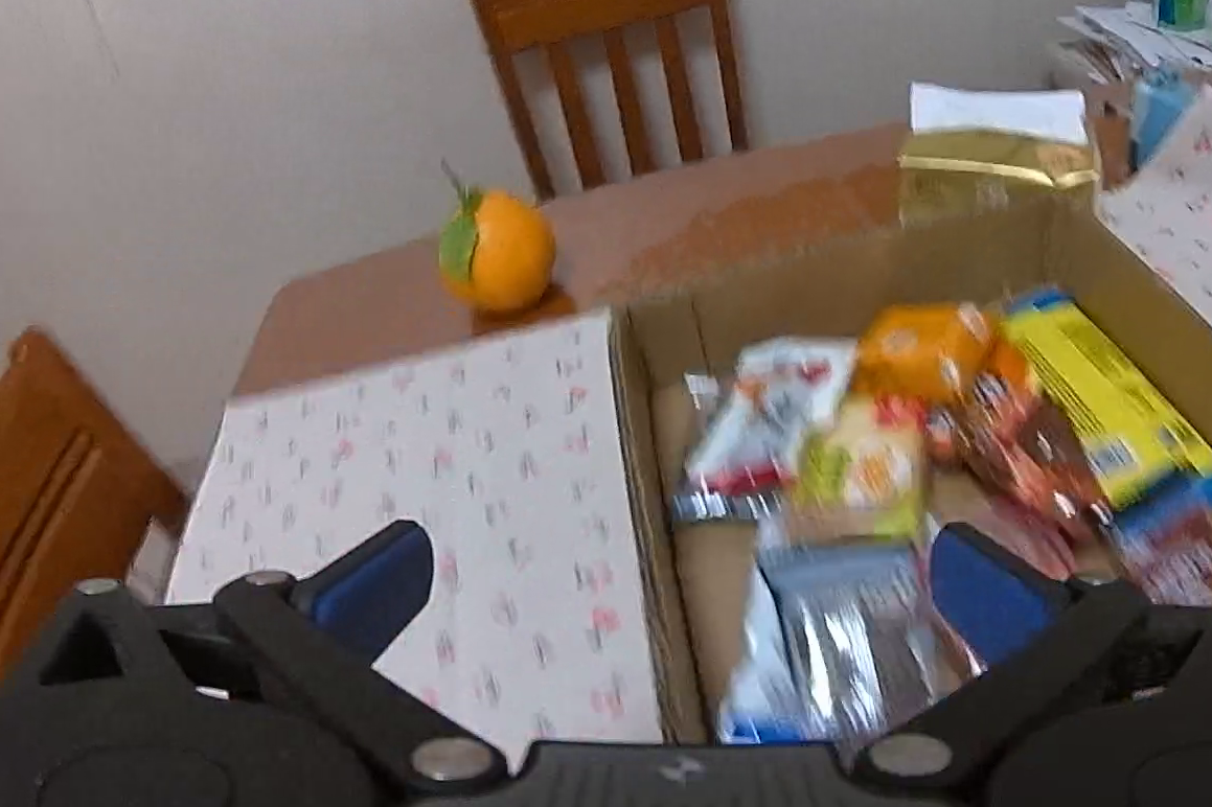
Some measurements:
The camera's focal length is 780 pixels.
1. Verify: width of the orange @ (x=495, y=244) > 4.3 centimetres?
Yes.
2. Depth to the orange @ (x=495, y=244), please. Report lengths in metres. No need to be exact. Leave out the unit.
0.48
